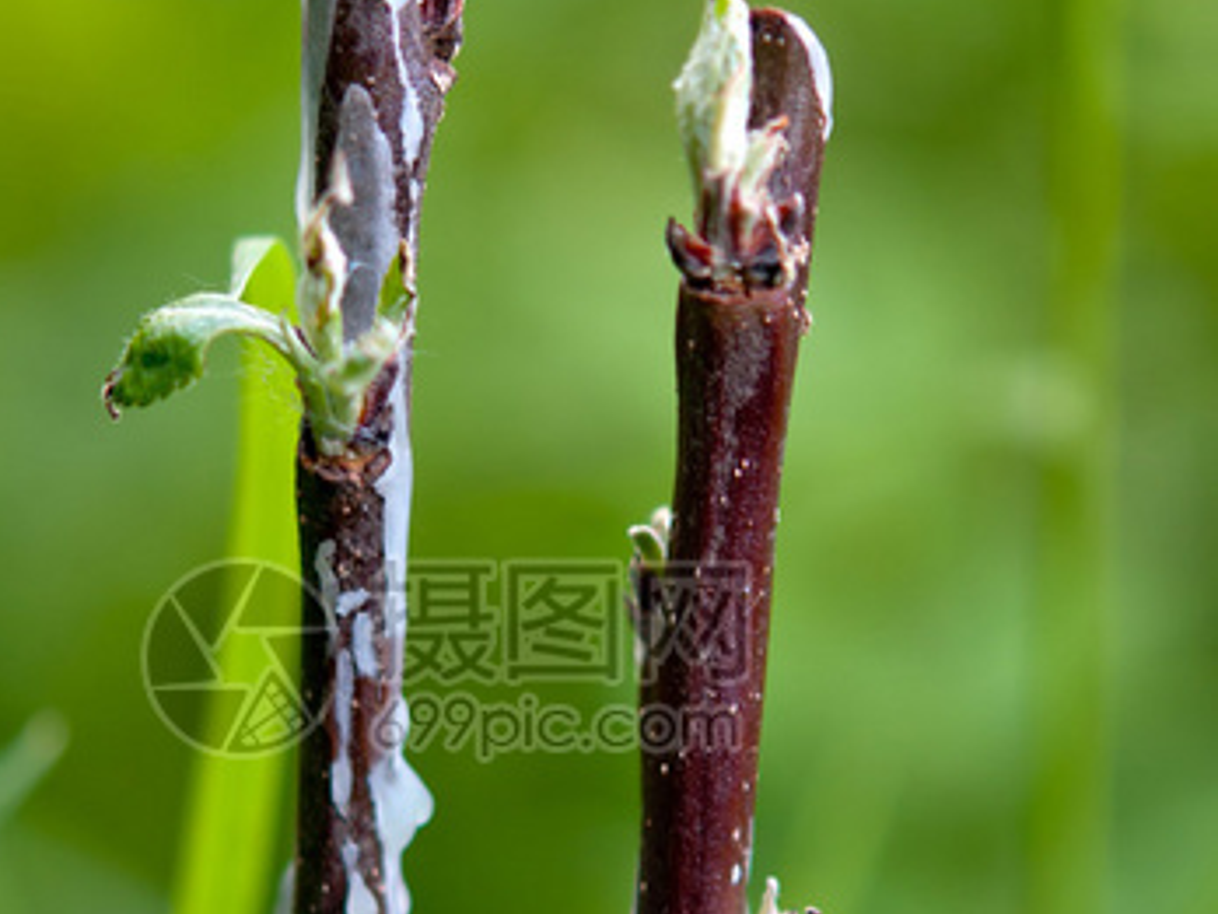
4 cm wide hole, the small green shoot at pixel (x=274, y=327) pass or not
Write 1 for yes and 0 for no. 1
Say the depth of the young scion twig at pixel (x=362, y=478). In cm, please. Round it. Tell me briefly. About 21 cm from the camera.
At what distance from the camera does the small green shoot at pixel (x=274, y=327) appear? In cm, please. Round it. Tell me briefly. Somewhere near 21 cm.
